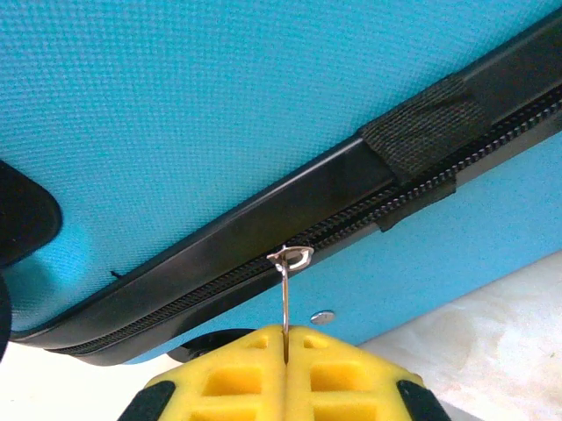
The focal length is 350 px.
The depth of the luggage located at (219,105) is 2.5in.
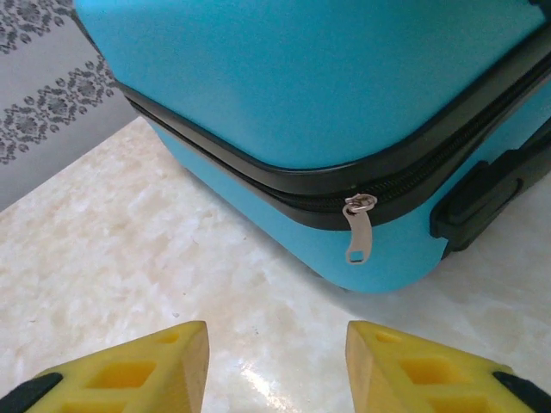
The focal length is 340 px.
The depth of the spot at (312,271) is 9.9in.
